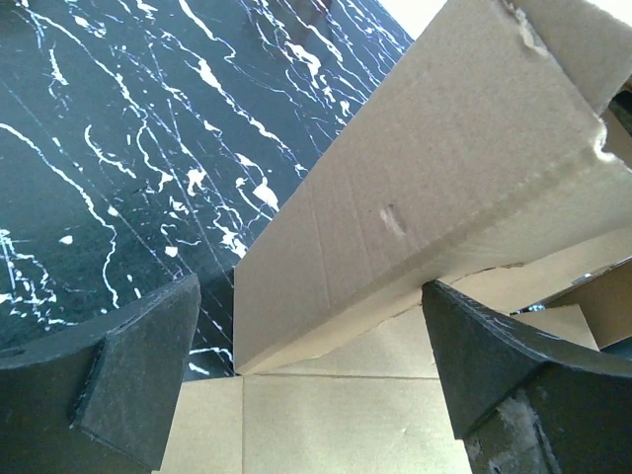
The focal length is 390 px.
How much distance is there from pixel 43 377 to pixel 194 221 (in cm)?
16.5

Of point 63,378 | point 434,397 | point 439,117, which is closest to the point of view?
point 63,378

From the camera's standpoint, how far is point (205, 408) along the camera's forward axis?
0.180 meters

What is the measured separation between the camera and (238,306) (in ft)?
0.679

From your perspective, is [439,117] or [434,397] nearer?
[439,117]

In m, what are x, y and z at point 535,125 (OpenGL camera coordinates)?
(0.048, 0.025, -0.085)

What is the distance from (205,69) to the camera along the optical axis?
29.2 cm

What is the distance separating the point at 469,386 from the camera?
10.8 centimetres

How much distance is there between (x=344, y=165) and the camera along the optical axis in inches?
5.77

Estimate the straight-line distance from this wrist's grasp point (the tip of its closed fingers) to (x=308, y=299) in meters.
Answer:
0.005

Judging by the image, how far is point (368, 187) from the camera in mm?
133

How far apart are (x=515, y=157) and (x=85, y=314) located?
0.181 m

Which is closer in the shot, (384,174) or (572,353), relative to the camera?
(572,353)

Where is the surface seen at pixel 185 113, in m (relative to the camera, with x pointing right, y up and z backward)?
(-0.090, 0.087, -0.261)

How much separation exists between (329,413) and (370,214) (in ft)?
0.437

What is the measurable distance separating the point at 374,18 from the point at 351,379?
0.486 meters

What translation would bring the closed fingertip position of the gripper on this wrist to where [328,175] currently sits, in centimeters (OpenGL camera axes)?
(0.6, 4.6, -0.6)

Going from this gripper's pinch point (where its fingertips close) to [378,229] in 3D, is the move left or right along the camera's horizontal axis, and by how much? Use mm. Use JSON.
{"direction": "right", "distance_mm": 22}

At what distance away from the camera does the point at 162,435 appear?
118 millimetres

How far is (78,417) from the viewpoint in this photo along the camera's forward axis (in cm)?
7.7

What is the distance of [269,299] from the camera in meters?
0.180

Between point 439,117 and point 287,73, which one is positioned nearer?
point 439,117

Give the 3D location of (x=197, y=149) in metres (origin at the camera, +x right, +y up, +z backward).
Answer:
(-0.078, 0.060, -0.252)

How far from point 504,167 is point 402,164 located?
0.034m

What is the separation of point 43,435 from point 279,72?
13.06 inches

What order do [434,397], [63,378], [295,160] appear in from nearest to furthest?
[63,378], [434,397], [295,160]

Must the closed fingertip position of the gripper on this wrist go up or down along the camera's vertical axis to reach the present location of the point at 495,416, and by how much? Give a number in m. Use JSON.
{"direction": "down", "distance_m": 0.023}
